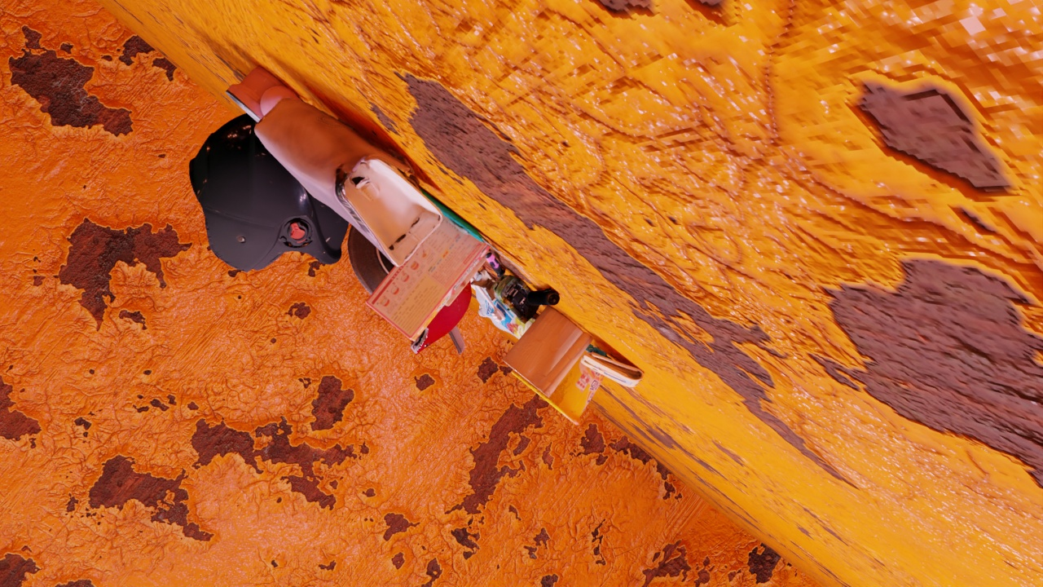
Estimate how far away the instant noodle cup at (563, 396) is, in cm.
121.4
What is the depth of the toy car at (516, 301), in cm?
106.4
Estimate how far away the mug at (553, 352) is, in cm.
106.5
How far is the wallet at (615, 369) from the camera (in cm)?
103.9
